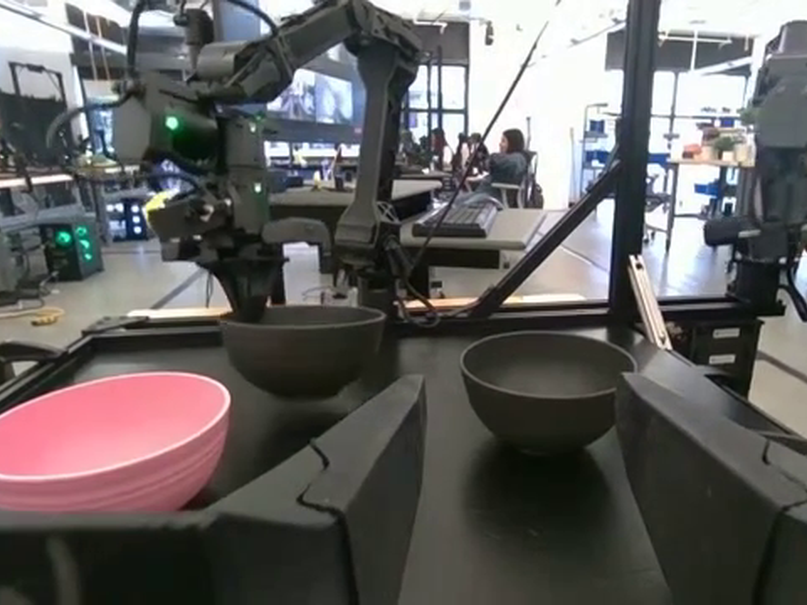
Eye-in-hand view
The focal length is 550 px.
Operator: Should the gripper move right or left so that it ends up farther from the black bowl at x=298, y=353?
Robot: right
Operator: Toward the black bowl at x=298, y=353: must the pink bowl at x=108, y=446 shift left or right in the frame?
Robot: right
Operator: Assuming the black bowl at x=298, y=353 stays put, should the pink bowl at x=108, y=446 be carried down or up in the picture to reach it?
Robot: up
